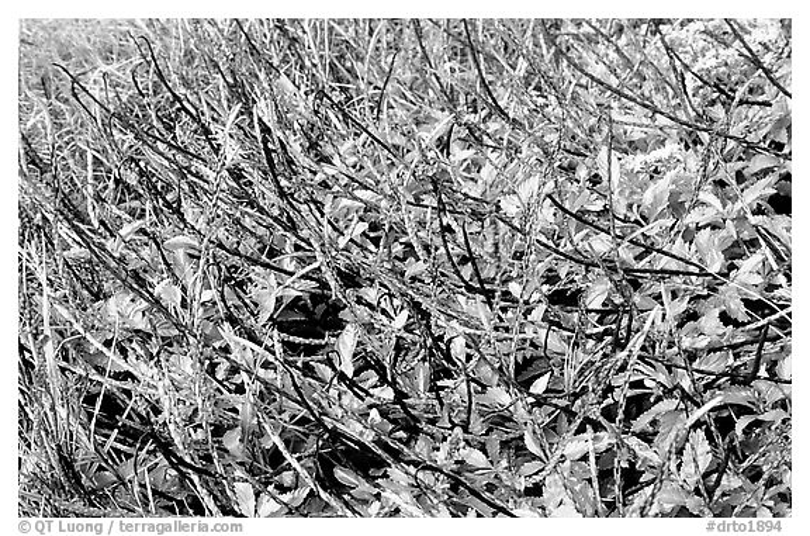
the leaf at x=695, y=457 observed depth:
5.1 ft
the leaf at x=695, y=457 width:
0.1 ft
